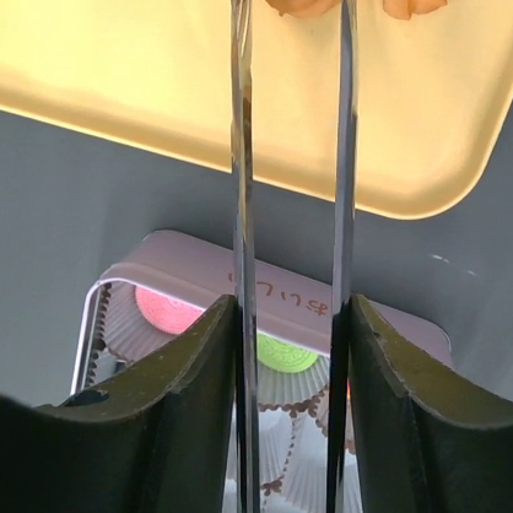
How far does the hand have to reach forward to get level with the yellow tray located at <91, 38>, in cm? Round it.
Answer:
14
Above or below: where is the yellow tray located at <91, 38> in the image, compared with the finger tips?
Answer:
above
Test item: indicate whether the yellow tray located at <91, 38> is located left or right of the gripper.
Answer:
left
